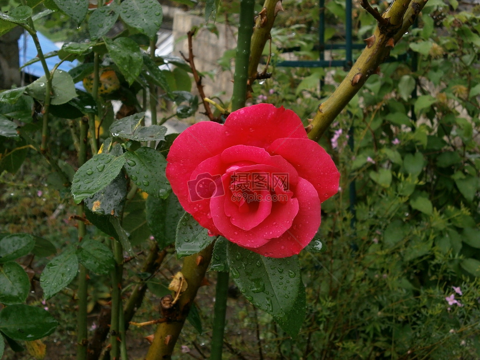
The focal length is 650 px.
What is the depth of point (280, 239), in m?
0.337
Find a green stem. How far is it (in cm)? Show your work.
Position in the image: (153, 91)
Edge pixels: (152, 38), (153, 147)
Size in the image = √((153 - 152)² + (147 - 38)²) = 109 px
Physical size ≈ 8.5 cm
Distance = focal length × physical size / size in the image = 650 × 8.5 / 109 = 50.7 cm
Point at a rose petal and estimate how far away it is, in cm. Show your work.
Position in the image: (194, 155)
Edge pixels: (172, 189), (215, 122)
Size in the image = √((215 - 172)² + (189 - 122)²) = 80 px
Physical size ≈ 4.2 cm
Distance = focal length × physical size / size in the image = 650 × 4.2 / 80 = 34.1 cm
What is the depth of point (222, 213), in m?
0.333
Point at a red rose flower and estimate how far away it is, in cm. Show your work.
Position in the image: (254, 178)
Edge pixels: (172, 147), (319, 206)
Size in the image = √((319 - 172)² + (206 - 147)²) = 158 px
Physical size ≈ 8.2 cm
Distance = focal length × physical size / size in the image = 650 × 8.2 / 158 = 33.7 cm
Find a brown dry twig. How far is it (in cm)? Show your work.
Position in the image: (198, 77)
Edge pixels: (187, 33), (211, 120)
Size in the image = √((211 - 187)² + (120 - 33)²) = 90 px
Physical size ≈ 6.7 cm
Distance = focal length × physical size / size in the image = 650 × 6.7 / 90 = 48.4 cm
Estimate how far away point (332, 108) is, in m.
0.391
